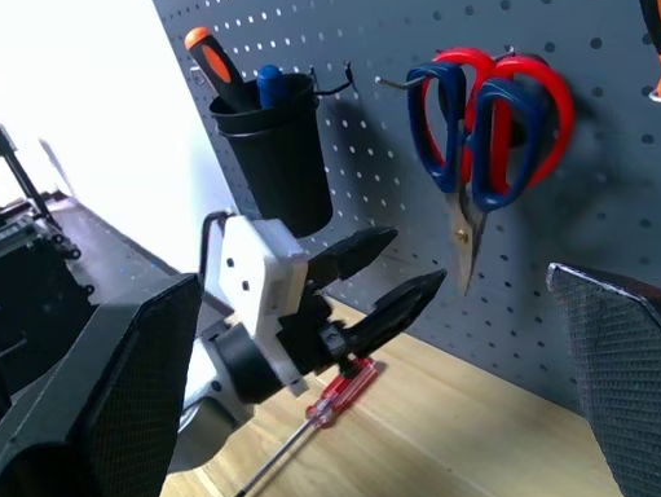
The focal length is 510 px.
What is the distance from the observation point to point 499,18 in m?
0.280

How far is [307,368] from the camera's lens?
0.308 m

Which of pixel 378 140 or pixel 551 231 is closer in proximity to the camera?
pixel 551 231

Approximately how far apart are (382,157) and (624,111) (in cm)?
19.5

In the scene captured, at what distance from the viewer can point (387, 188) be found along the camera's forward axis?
0.436m

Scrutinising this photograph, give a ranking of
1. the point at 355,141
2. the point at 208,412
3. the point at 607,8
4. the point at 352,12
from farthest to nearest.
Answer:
1. the point at 355,141
2. the point at 352,12
3. the point at 208,412
4. the point at 607,8

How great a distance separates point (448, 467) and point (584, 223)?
0.692ft

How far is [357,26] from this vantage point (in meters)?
0.365

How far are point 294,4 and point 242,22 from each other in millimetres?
86

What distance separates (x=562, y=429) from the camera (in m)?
0.390

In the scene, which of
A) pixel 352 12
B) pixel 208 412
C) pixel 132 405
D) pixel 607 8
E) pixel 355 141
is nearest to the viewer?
pixel 132 405

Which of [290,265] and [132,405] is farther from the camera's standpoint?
[290,265]

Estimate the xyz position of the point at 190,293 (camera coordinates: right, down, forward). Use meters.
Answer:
(-0.026, 0.008, 0.094)

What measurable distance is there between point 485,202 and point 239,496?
1.008 feet

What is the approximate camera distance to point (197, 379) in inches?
11.91

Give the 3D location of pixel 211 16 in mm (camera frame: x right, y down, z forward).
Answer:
(-118, -231, 506)

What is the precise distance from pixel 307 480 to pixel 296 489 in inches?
0.43

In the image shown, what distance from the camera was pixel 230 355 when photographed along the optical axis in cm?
30.7

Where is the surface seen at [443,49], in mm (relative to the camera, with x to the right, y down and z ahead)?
(70, -125, 319)

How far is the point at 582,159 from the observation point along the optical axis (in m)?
0.284

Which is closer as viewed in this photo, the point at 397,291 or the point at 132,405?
the point at 132,405

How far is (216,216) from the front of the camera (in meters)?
0.297

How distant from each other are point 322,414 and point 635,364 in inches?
16.27
